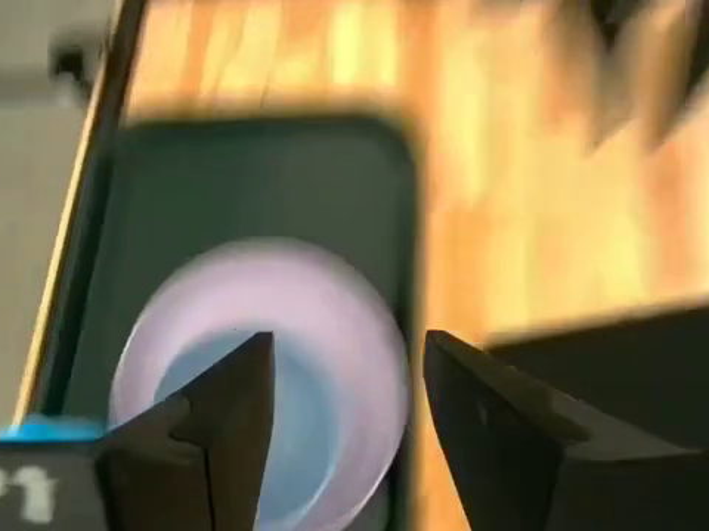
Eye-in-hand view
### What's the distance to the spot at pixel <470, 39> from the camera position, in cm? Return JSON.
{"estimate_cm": 51.1}

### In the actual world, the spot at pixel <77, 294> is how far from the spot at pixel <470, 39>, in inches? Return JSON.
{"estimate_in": 19.0}

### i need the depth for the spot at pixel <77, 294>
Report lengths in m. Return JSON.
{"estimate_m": 0.457}

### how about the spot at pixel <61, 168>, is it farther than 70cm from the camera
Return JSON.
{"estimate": true}

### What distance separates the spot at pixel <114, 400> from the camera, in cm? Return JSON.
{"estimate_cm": 39.6}

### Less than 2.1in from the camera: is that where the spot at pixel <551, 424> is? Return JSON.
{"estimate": false}

